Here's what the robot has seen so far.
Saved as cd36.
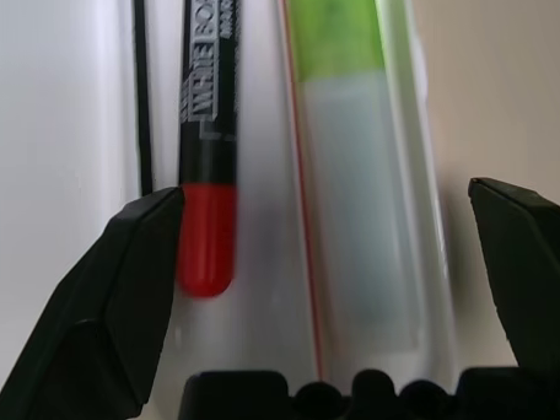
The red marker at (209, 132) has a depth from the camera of 140 mm.
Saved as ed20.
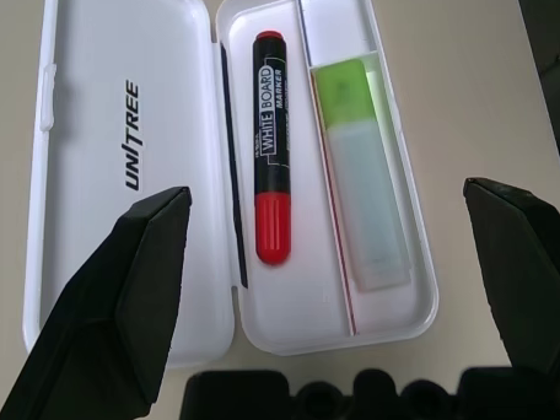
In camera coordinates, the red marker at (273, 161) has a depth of 234 mm.
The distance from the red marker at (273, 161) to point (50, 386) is 173 mm.
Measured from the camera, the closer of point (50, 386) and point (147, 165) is point (50, 386).
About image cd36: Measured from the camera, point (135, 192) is 146 mm away.
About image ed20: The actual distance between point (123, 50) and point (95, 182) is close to 70 mm.
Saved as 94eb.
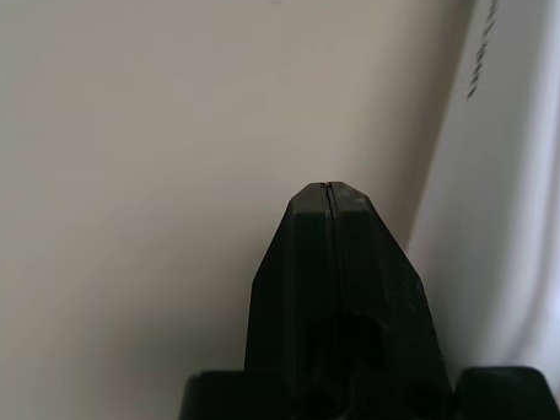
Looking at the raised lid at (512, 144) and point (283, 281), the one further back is the raised lid at (512, 144).
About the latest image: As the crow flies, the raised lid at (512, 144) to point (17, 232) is 162 mm.
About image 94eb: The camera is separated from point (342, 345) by 73 mm.
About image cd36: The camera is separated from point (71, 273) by 86 mm.
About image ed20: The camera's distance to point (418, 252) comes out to 216 mm.
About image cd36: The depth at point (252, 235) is 147 mm.
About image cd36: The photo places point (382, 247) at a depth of 140 mm.
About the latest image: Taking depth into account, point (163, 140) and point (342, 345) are 135 mm apart.
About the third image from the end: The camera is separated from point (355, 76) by 137 mm.
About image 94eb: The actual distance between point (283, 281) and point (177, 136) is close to 117 mm.
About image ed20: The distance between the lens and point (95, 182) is 195 mm.
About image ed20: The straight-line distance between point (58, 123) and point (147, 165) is 41 mm.
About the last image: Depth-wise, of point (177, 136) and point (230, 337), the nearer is point (230, 337).
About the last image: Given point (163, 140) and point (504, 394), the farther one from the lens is point (163, 140).
